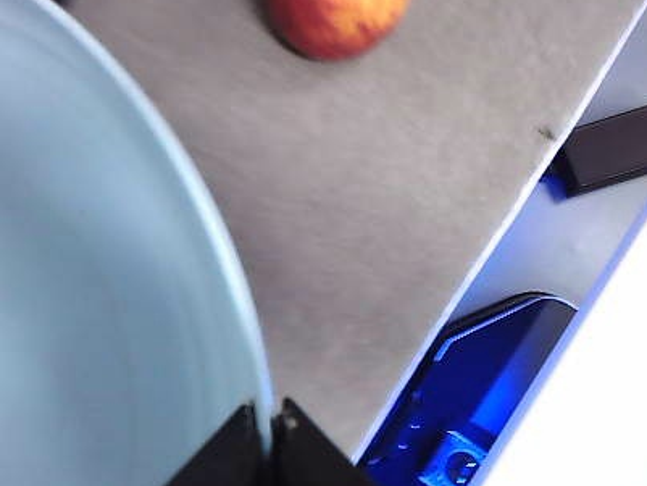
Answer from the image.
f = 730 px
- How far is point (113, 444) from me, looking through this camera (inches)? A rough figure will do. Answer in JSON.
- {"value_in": 7}
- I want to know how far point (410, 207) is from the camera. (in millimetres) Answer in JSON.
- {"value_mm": 362}
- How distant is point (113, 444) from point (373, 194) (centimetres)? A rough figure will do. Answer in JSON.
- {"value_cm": 22}
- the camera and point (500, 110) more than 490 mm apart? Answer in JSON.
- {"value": false}
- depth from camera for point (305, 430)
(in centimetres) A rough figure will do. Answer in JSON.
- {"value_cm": 11}
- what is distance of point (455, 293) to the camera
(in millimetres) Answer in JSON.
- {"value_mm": 354}
